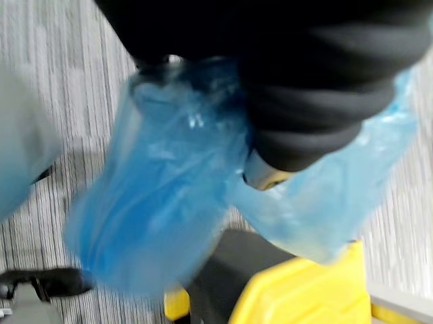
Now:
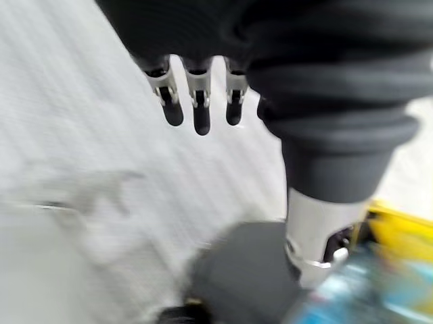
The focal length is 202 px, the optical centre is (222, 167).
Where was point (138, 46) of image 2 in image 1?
on the gripper
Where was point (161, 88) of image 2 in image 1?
on the gripper
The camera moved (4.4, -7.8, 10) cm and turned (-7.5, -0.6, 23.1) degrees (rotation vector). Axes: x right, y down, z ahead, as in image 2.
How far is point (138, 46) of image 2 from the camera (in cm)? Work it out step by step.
Match in image 1: it moves with the camera, so can't triangulate
Estimated depth ≈ 6.9 cm
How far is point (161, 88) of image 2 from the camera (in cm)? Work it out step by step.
Match in image 1: it moves with the camera, so can't triangulate
Estimated depth ≈ 11.8 cm
